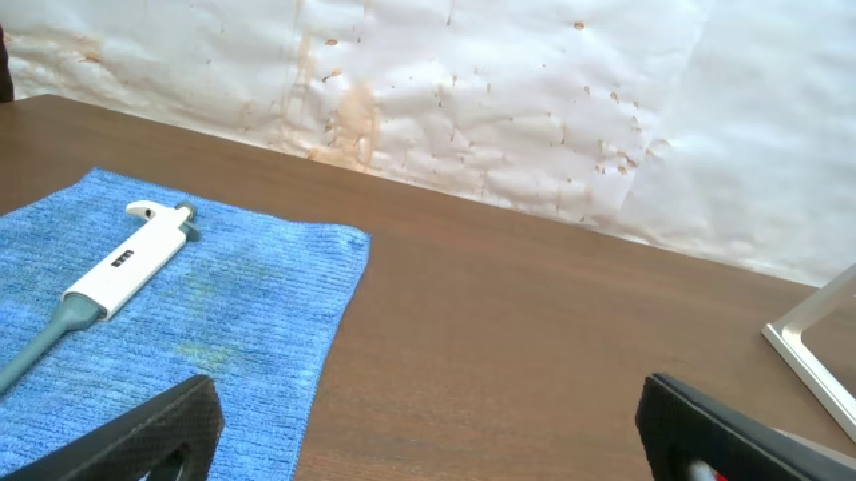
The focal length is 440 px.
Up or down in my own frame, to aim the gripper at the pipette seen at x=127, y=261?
Down.

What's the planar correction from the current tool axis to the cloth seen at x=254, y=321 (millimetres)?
Left 138 millimetres, down 128 millimetres.

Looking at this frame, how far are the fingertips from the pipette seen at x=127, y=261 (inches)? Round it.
13 inches.

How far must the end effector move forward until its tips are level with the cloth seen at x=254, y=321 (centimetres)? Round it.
19 centimetres.

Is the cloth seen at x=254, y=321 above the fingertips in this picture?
Yes.

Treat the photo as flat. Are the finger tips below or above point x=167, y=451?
Above.

